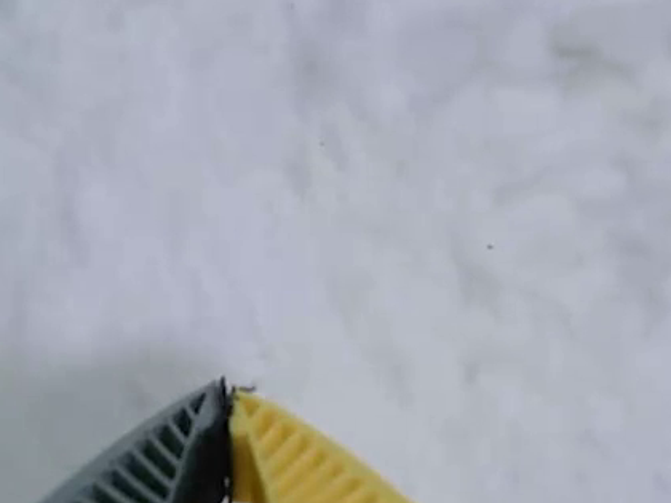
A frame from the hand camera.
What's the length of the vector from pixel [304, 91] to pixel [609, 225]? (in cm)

Around 6.6 cm.

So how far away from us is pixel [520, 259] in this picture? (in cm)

I'd estimate 14.3 cm.

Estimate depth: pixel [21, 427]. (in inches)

Roughly 5.3 in from the viewpoint.

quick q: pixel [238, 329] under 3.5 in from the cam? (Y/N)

N

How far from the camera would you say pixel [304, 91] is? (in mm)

Depth: 150 mm.

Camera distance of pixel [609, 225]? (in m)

Roughly 0.145 m.

